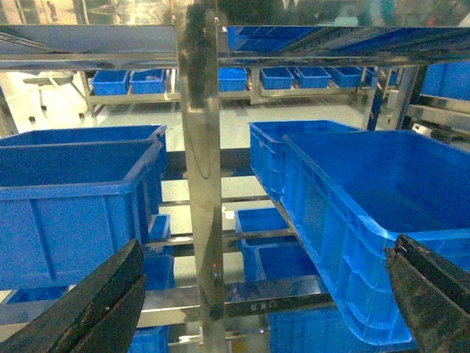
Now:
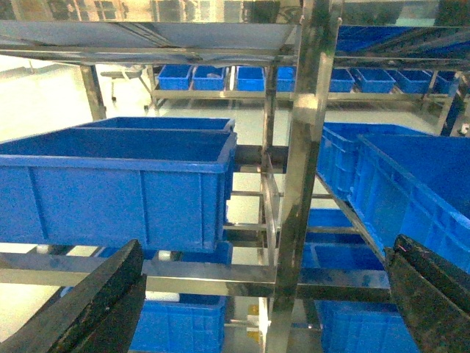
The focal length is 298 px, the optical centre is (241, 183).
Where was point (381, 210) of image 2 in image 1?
[308, 212]
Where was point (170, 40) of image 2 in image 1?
[51, 46]
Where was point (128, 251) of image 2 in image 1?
on the gripper
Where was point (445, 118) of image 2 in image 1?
[370, 110]
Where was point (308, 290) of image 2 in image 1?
[234, 307]
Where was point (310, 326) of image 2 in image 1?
[262, 331]
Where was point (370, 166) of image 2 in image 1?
[295, 167]
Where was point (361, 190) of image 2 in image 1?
[291, 191]
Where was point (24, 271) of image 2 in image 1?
out of view
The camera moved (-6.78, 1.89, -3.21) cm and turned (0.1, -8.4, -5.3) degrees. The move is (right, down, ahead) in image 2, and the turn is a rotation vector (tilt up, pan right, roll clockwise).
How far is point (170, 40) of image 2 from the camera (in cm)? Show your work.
Match in image 1: (51, 46)
Lens distortion: small
Corrected for the turn = (51, 46) rotated by (-0.1, 8.4, 5.3) degrees = (120, 43)
Parallax in x = 120 − 170 = -50 px
Pixels from centre = 120 − 241 = -121 px
Depth = (focal length × move right − pixels from centre × move ahead) ÷ parallax = (298 × (-6.78) − (-121) × (-3.21)) ÷ (-50) = (-2020.44 − 388.41) ÷ (-50) = -2408.85 ÷ (-50) = 48.2 cm
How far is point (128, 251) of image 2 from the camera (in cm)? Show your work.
Match in image 1: it moves with the camera, so can't triangulate
Estimated depth ≈ 8.9 cm
